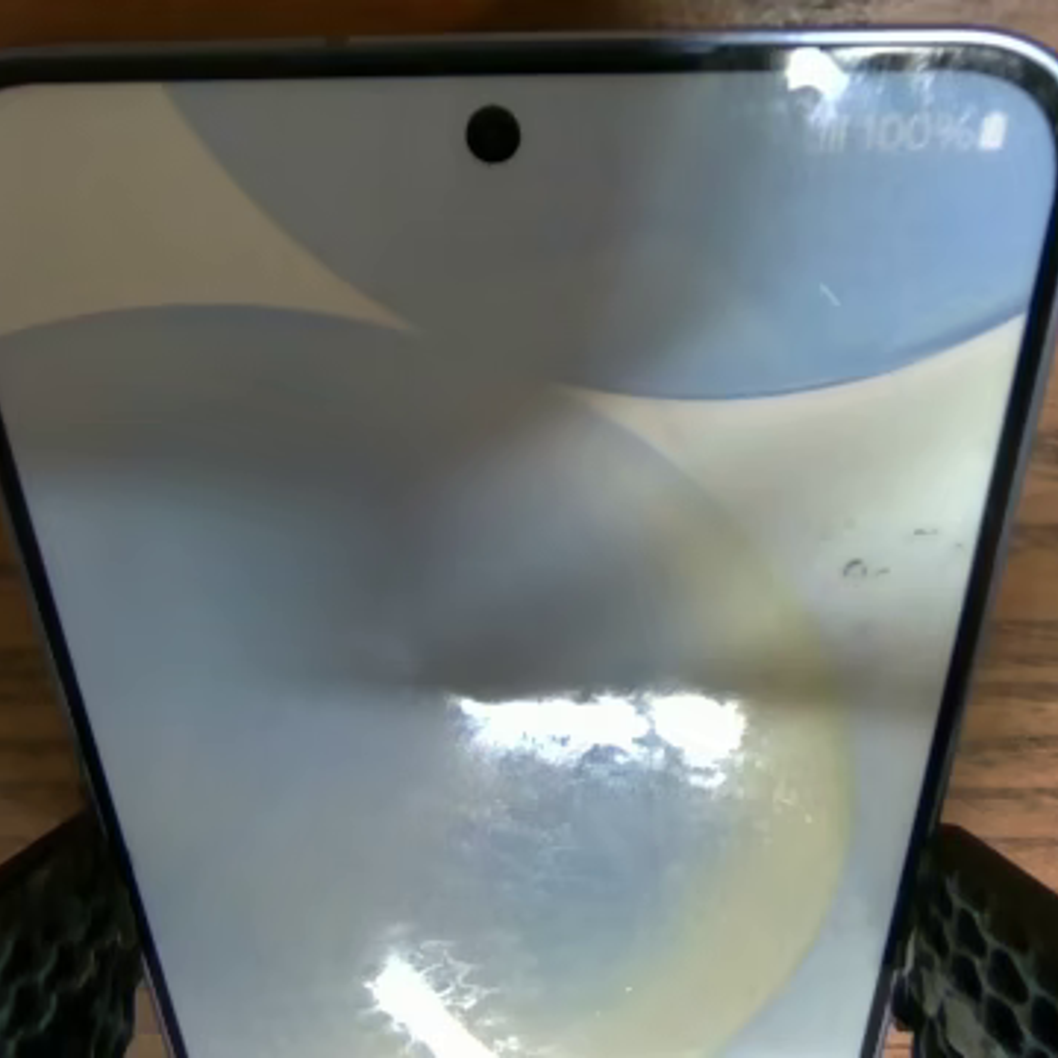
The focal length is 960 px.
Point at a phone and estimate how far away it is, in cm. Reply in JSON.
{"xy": [501, 348], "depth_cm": 6.1}
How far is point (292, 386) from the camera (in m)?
0.062
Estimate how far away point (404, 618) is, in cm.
7.1
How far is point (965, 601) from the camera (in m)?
0.070
